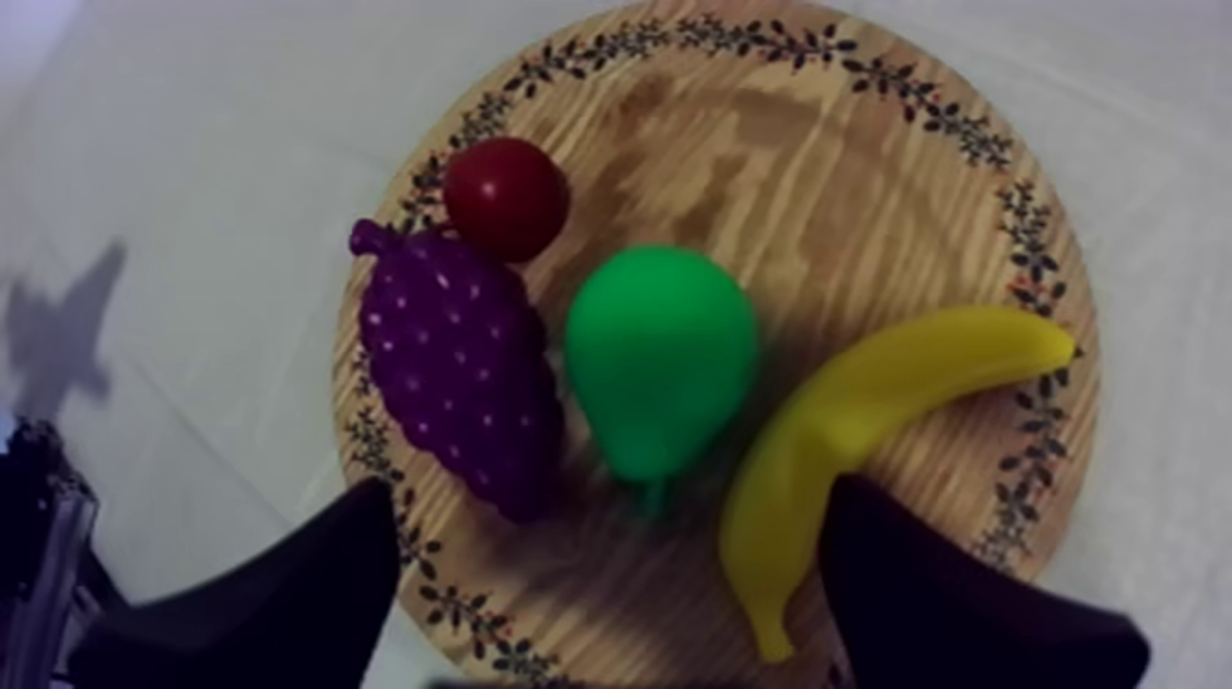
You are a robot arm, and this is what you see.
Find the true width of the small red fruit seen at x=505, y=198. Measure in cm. 5.2 cm.
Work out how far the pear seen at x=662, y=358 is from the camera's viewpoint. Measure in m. 0.234 m.
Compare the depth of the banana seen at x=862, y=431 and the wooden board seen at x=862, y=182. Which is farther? The wooden board.
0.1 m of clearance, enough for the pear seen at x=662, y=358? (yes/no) Yes.
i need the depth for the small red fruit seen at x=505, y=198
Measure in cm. 27.2 cm.
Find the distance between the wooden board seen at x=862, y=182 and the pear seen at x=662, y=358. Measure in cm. 11.7 cm.
